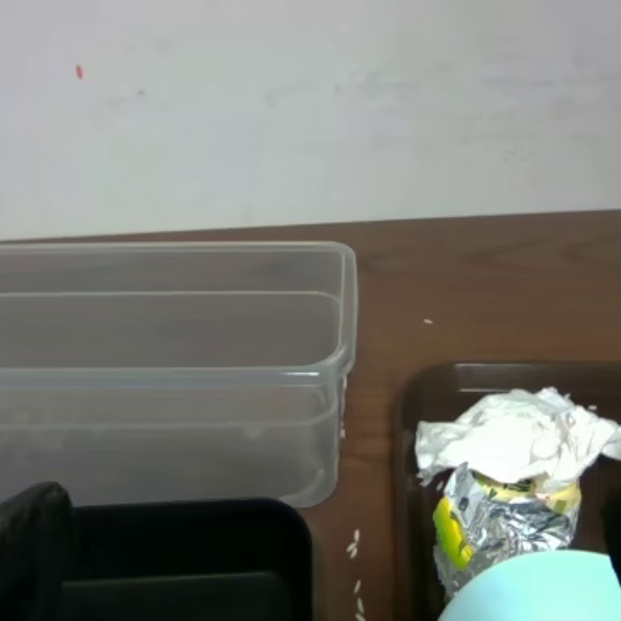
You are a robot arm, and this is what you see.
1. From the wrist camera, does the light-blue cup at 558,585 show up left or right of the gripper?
Right.
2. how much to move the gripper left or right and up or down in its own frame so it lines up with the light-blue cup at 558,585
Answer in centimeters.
8.1 centimeters right, 11.0 centimeters down.
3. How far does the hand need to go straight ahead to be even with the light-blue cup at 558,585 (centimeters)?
7.0 centimeters.
